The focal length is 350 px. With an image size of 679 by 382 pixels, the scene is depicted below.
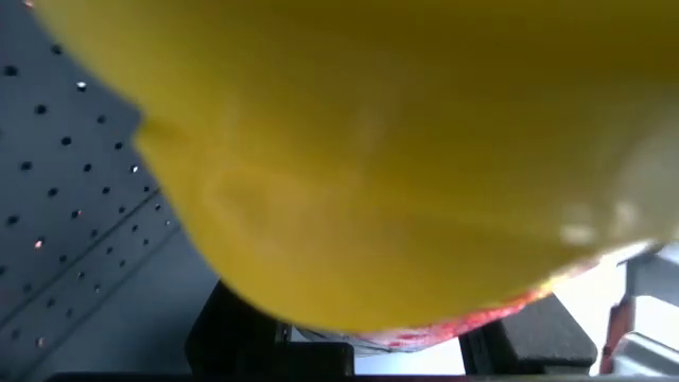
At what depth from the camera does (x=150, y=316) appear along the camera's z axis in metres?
0.279

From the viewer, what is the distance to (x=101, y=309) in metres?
0.273

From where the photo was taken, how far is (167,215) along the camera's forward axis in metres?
0.293

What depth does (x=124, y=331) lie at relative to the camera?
0.271 metres

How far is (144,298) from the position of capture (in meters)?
0.284

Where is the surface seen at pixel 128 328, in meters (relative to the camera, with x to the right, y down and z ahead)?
(-0.166, 0.106, 0.272)

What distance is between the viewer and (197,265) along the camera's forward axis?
0.308 meters

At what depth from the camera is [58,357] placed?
0.254 m

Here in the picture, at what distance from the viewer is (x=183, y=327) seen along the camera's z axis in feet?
0.923

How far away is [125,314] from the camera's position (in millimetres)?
276
